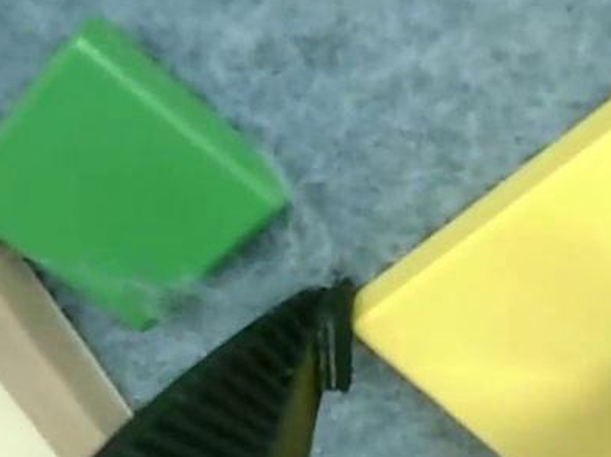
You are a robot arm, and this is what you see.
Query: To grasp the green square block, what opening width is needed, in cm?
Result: 3.4
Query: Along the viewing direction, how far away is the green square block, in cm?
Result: 9.6
